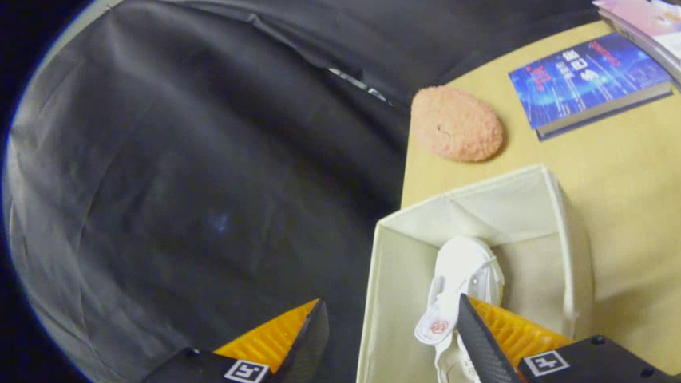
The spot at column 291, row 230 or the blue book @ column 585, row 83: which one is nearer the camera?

blue book @ column 585, row 83

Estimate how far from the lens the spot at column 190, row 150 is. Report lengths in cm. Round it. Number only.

48

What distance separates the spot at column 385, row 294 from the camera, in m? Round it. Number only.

0.26

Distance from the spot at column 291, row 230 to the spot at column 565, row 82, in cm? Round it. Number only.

60

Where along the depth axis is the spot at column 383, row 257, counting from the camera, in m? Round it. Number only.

0.27

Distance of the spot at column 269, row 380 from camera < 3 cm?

Nope.

